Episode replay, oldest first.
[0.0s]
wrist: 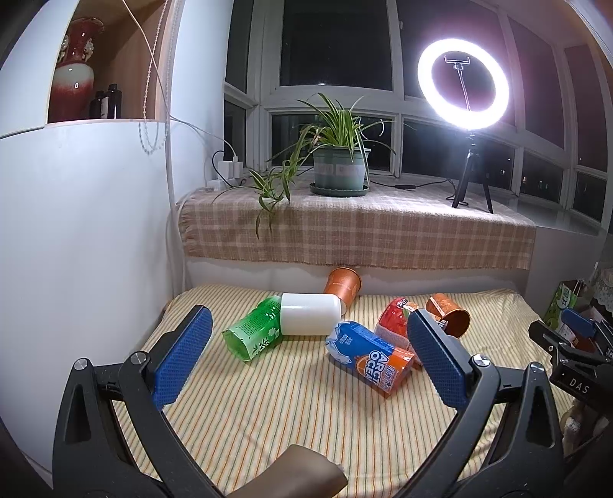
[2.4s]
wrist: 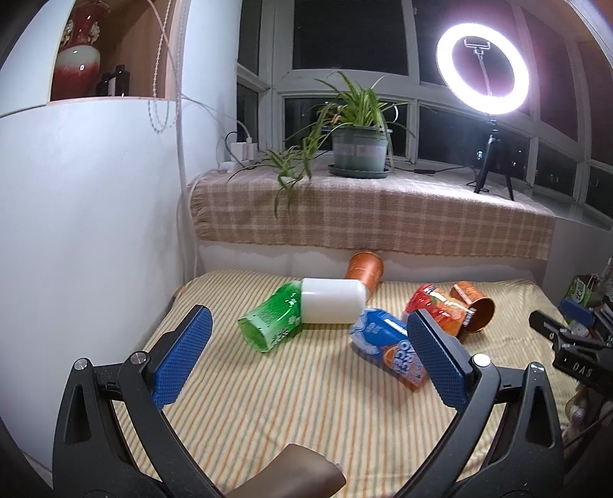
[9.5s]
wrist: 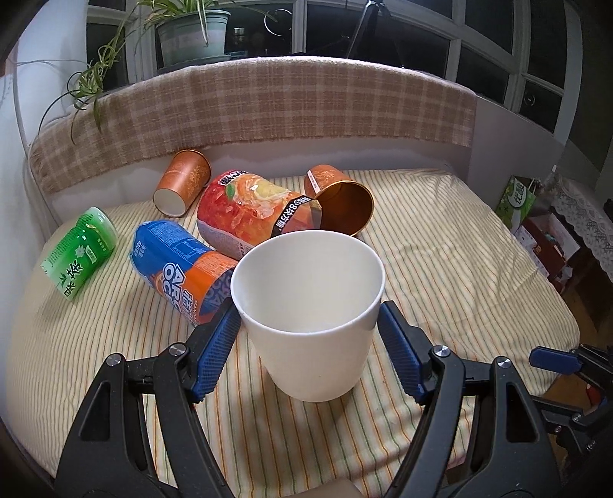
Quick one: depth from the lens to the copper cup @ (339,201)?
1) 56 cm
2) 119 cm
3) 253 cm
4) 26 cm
4) 26 cm

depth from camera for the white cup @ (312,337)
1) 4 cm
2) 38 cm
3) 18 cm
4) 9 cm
4) 9 cm

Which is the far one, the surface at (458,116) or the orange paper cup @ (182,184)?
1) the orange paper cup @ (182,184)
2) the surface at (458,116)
2) the surface at (458,116)

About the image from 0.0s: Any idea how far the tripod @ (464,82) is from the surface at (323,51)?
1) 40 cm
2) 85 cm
2) 85 cm

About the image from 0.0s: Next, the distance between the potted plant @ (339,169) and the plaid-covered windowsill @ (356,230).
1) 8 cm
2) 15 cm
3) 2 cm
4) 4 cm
2) 15 cm

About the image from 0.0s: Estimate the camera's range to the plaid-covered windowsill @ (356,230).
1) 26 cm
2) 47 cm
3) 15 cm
2) 47 cm

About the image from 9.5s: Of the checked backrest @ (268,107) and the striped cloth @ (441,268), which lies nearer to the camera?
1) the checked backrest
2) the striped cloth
2) the striped cloth

